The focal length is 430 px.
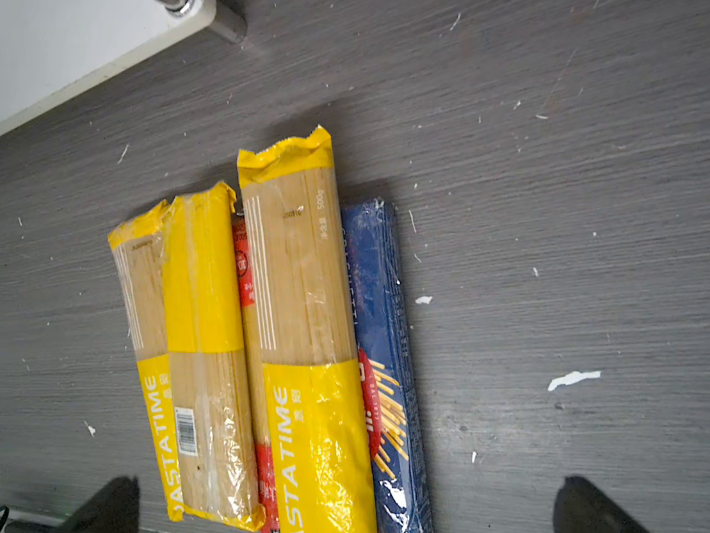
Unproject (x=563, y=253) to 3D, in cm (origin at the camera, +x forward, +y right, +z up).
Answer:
(29.2, 14.2, 0.9)

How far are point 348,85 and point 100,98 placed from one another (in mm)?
293

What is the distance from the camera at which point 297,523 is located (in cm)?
32.6

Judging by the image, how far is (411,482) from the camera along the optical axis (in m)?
0.315

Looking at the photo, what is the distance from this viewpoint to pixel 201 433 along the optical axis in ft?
1.213

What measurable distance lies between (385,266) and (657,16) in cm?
22.5

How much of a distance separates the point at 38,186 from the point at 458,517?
0.555 meters

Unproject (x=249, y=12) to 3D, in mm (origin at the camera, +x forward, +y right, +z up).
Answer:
(375, -93, 210)

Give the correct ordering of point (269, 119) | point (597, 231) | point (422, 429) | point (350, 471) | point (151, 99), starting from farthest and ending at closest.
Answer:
point (151, 99)
point (269, 119)
point (422, 429)
point (350, 471)
point (597, 231)

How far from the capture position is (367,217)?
0.314 m

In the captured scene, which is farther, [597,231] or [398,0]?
[398,0]

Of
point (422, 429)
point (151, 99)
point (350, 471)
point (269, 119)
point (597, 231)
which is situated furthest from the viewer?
point (151, 99)

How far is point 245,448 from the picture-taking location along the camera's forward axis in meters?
0.360

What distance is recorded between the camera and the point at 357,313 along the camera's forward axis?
0.320 m

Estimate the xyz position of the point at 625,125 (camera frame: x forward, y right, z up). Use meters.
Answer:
(0.270, 0.173, 0.084)

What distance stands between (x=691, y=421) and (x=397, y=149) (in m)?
0.258

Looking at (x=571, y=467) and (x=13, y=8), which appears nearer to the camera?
(x=571, y=467)

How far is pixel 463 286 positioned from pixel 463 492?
0.485 ft

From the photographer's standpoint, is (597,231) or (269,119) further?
(269,119)

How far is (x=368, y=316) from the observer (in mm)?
318

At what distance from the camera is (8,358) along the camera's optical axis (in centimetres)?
55.9

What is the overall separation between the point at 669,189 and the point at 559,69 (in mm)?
100

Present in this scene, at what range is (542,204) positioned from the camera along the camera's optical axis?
29.4cm
